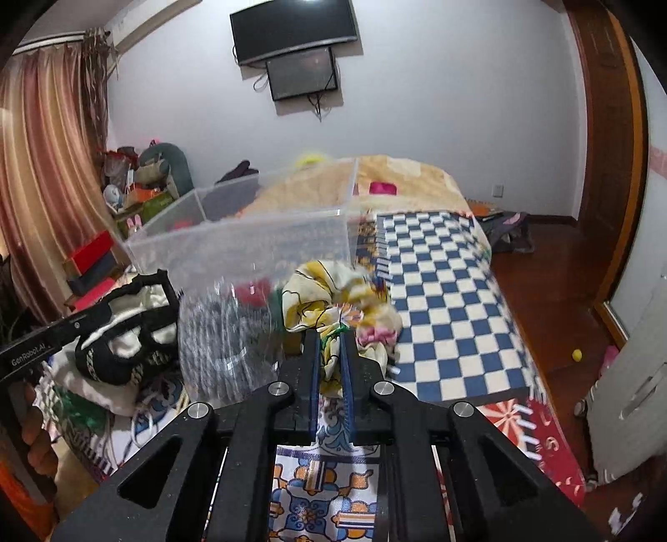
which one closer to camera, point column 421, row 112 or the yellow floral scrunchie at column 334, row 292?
the yellow floral scrunchie at column 334, row 292
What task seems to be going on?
Scrunchies are being handled with a gripper beside a clear plastic bin on a bed.
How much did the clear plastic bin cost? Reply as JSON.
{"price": null, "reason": "can't tell from the photo"}
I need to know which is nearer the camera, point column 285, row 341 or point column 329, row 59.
point column 285, row 341
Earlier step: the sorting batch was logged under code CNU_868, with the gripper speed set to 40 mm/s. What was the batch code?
It was CNU_868
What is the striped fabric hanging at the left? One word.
Curtain
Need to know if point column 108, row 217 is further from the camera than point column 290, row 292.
yes
